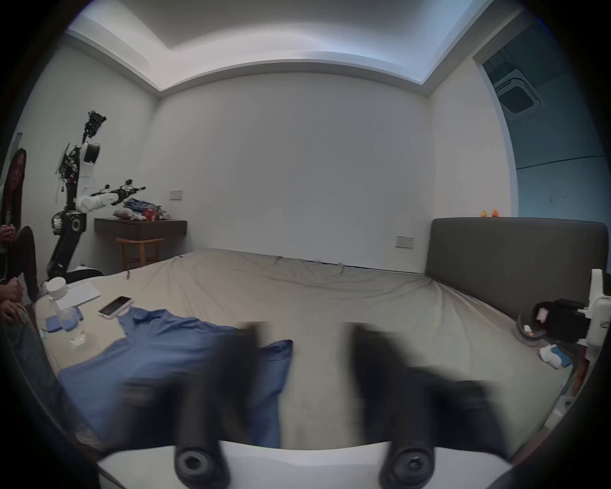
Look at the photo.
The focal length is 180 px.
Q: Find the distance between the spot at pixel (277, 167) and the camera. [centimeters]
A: About 139.8 cm from the camera.
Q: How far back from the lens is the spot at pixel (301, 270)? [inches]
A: It's 45.7 in away.
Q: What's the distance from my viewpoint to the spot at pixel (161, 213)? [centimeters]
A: Depth: 132.8 cm.
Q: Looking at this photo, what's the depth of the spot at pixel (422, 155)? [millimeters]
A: Its depth is about 1296 mm.
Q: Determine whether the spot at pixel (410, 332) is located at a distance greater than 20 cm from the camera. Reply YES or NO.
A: YES.
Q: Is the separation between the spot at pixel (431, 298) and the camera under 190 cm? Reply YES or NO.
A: YES.
